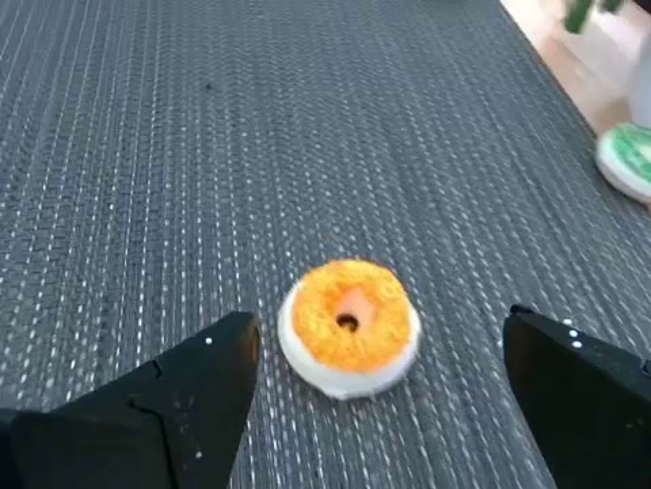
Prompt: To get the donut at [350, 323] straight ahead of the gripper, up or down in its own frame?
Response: It's down.

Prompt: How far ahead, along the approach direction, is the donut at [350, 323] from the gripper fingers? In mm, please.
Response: 39 mm in the pointing direction.

